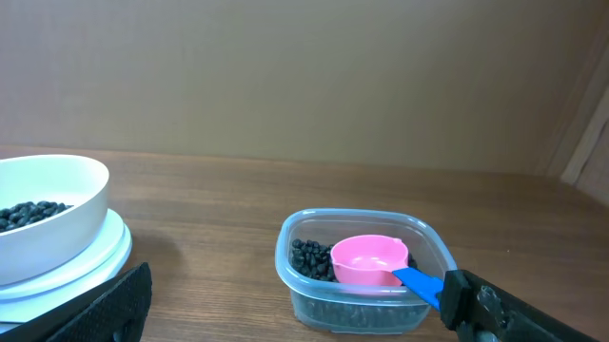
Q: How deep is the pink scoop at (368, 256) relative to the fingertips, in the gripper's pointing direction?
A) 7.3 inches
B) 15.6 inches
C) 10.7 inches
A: A
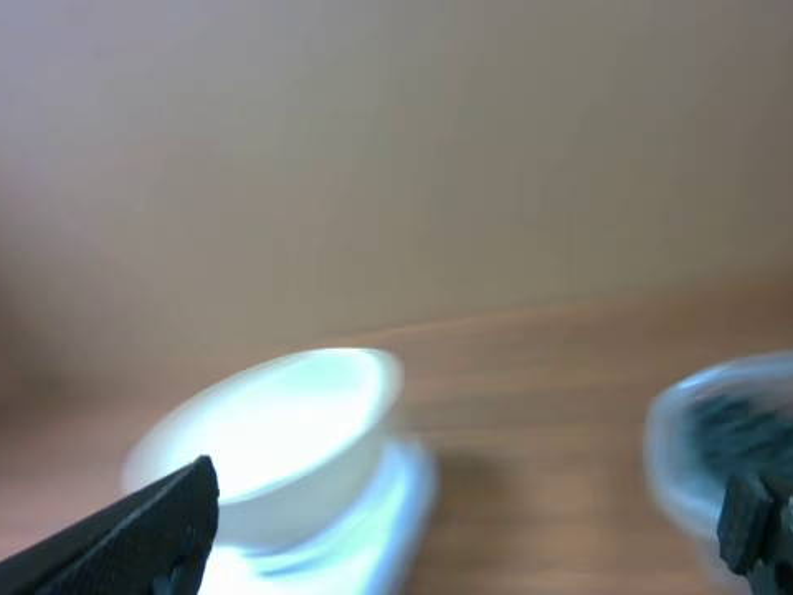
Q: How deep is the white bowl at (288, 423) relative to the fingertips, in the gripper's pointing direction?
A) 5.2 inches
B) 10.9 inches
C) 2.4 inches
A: B
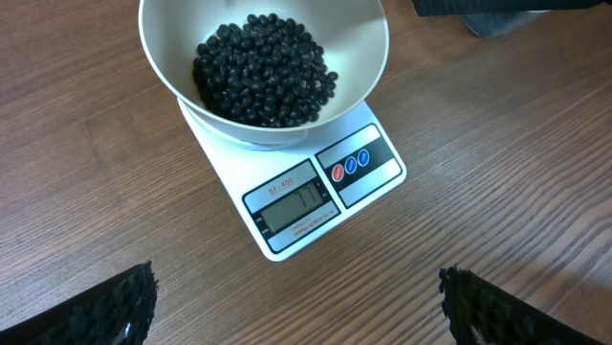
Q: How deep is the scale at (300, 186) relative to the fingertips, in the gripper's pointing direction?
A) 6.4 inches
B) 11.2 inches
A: A
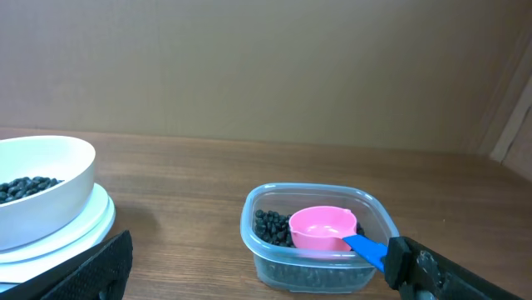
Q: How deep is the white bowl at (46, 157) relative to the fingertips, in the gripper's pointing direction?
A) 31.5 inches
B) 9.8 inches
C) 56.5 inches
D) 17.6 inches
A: B
